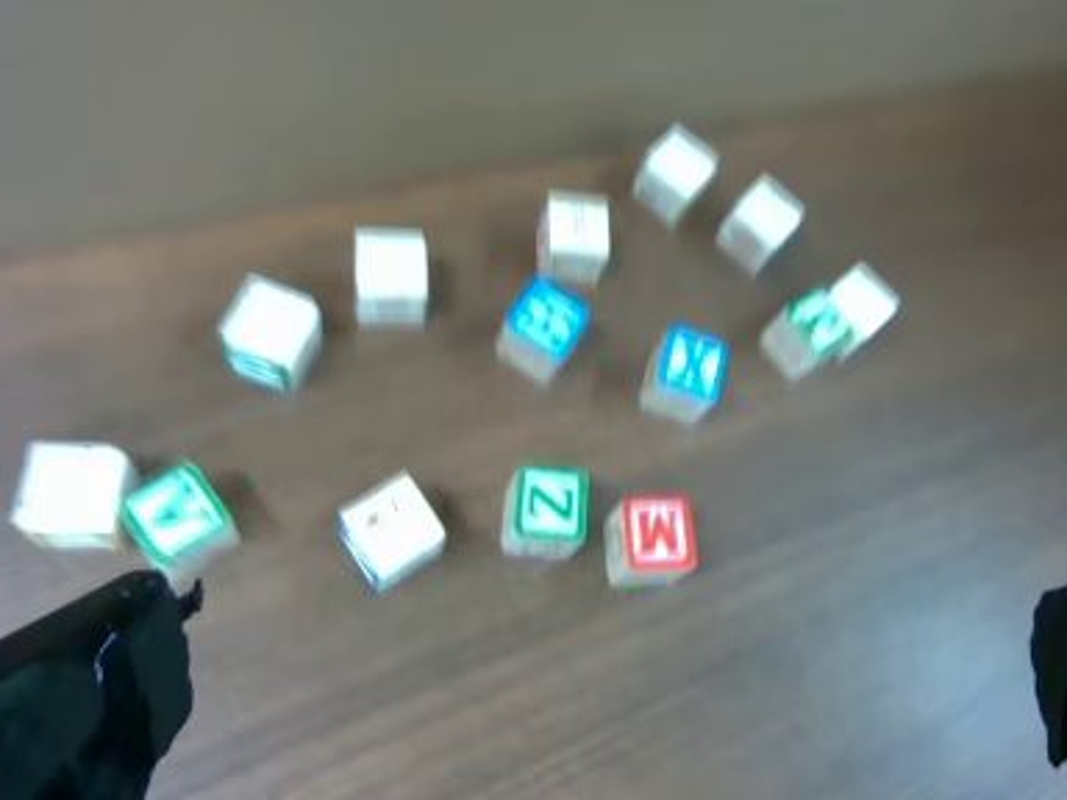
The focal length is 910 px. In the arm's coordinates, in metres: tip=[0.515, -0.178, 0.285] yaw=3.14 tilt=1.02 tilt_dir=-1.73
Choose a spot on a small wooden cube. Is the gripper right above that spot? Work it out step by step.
Small wooden cube: at (273, 326)
Going straight down, the gripper lands at: (422, 779)
Error right in the image ≈ -0.083 m
Error up in the image ≈ 0.164 m
Image right, in the arm's axes = (cos(yaw), sin(yaw)) = (cos(3.14), sin(3.14)) = (-1.000, 0.002)
Image up, in the arm's axes = (-sin(yaw), cos(yaw)) = (-0.002, -1.000)
Move = error right * image right + error up * image up = -0.083 * (-1.000, 0.002) + 0.164 * (-0.002, -1.000) = (0.083, -0.164) m
Target = tip + move = (0.515, -0.178) + (0.083, -0.164) = (0.598, -0.342) m
Distance to move = sqrt(0.083^2 + (-0.164)^2) = 0.184 m
Lined up (within 0.02 m)? 0.184 >= 0.02, so no
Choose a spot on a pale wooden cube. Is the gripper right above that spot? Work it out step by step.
Pale wooden cube: at (76, 481)
Going straight down, the gripper lands at: (422, 779)
Error right in the image ≈ -0.138 m
Error up in the image ≈ 0.091 m
Image right, in the arm's axes = (cos(yaw), sin(yaw)) = (cos(3.14), sin(3.14)) = (-1.000, 0.002)
Image up, in the arm's axes = (-sin(yaw), cos(yaw)) = (-0.002, -1.000)
Move = error right * image right + error up * image up = -0.138 * (-1.000, 0.002) + 0.091 * (-0.002, -1.000) = (0.138, -0.091) m
Target = tip + move = (0.515, -0.178) + (0.138, -0.091) = (0.653, -0.269) m
Distance to move = sqrt(0.138^2 + (-0.091)^2) = 0.165 m
Lined up (within 0.02 m)? 0.165 >= 0.02, so no
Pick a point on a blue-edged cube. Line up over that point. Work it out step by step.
Blue-edged cube: at (551, 315)
Going straight down, the gripper lands at: (422, 779)
Error right in the image ≈ 0.033 m
Error up in the image ≈ 0.187 m
Image right, in the arm's axes = (cos(yaw), sin(yaw)) = (cos(3.14), sin(3.14)) = (-1.000, 0.002)
Image up, in the arm's axes = (-sin(yaw), cos(yaw)) = (-0.002, -1.000)
Move = error right * image right + error up * image up = 0.033 * (-1.000, 0.002) + 0.187 * (-0.002, -1.000) = (-0.033, -0.187) m
Target = tip + move = (0.515, -0.178) + (-0.033, -0.187) = (0.482, -0.365) m
Distance to move = sqrt((-0.033)^2 + (-0.187)^2) = 0.190 m
Lined up to begin with (within 0.02 m)? 0.190 >= 0.02, so no
